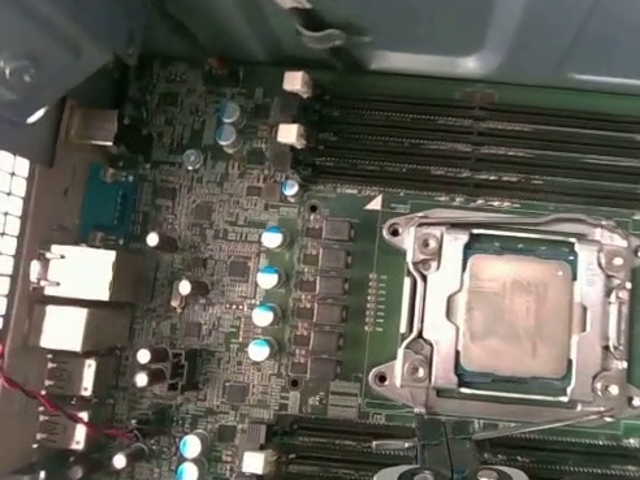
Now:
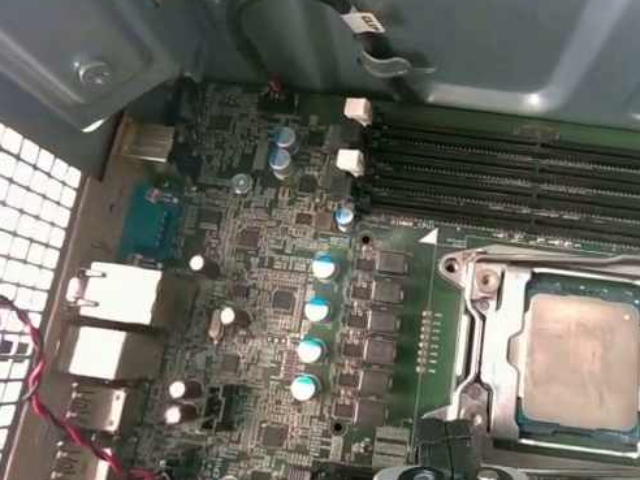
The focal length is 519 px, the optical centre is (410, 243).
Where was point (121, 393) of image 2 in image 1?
[92, 362]
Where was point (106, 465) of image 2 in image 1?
[82, 426]
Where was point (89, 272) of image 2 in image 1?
[48, 255]
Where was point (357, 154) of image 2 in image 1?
[296, 128]
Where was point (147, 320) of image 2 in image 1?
[106, 297]
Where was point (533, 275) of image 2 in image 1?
[472, 236]
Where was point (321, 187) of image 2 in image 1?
[269, 160]
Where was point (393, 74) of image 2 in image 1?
[330, 45]
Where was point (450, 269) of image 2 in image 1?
[394, 234]
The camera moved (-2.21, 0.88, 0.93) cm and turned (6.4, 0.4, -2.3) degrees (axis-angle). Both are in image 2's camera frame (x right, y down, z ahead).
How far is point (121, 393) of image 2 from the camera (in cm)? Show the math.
Same point in image 1: (92, 362)
Lens distortion: small
Without the rotation = (92, 362) rotated by (-6.4, -0.4, 2.3) degrees = (71, 412)
Parallax in x = 71 - 121 = -50 px
Pixels from centre = 71 - 410 = -339 px
Depth = (focal length · move right - pixels from centre · move ahead) / parallax = (519 · (-2.21) - (-339) · 0.93) / (-50) = (-1146.99 - (-315.27)) / (-50) = -831.72 / (-50) = 16.6 cm
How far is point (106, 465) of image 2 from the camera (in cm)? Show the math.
Same point in image 1: (82, 426)
Lens distortion: small
Without the rotation = (82, 426) rotated by (-6.4, -0.4, 2.3) degrees = (53, 481)
Parallax in x = 53 - 106 = -53 px
Pixels from centre = 53 - 410 = -357 px
Depth = (focal length · move right - pixels from centre · move ahead) / parallax = (519 · (-2.21) - (-357) · 0.93) / (-53) = (-1146.99 - (-332.01)) / (-53) = -814.98 / (-53) = 15.4 cm
